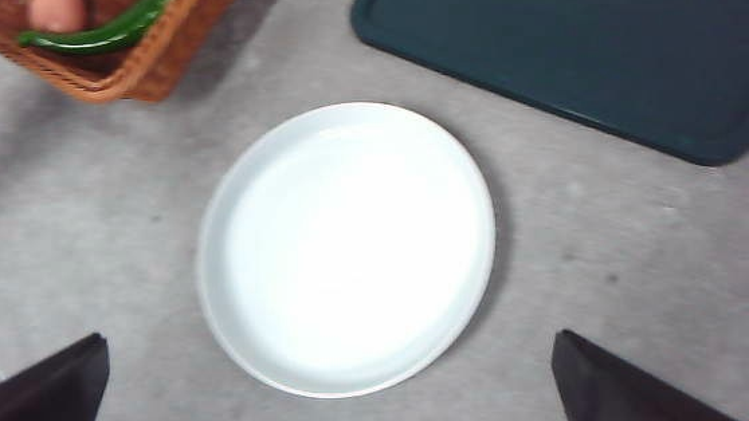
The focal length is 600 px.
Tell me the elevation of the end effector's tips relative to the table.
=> 23.4 centimeters
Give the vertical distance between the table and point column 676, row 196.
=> 0.0 centimeters
